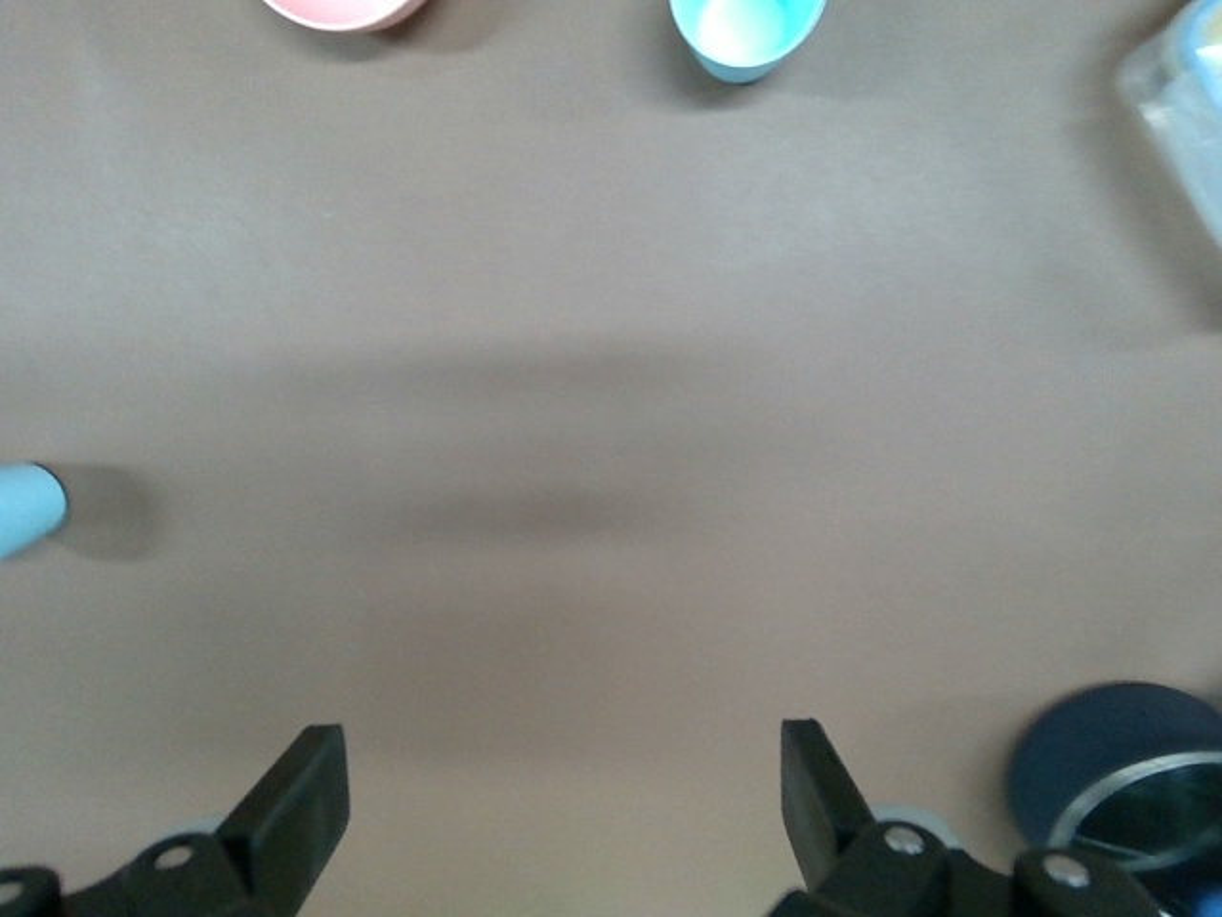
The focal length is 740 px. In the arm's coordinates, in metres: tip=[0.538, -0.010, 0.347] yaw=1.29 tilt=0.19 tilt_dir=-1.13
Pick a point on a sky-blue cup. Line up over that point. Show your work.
Sky-blue cup: at (745, 29)
Spot straight below the gripper: (670, 424)
Gap right in the image ≈ 0.043 m
Gap up in the image ≈ 0.239 m
Image right, in the arm's axes = (cos(yaw), sin(yaw)) = (cos(1.29), sin(1.29)) = (0.277, 0.961)
Image up, in the arm's axes = (-sin(yaw), cos(yaw)) = (-0.961, 0.277)
Move = gap right · image right + gap up · image up = 0.043 · (0.277, 0.961) + 0.239 · (-0.961, 0.277) = (-0.218, 0.108) m
Target = tip + move = (0.538, -0.010) + (-0.218, 0.108) = (0.320, 0.098) m
Distance to move = √((-0.218)² + 0.108²) = 0.243 m
Already lined up (within 0.02 m)? 0.243 ≥ 0.02, so no
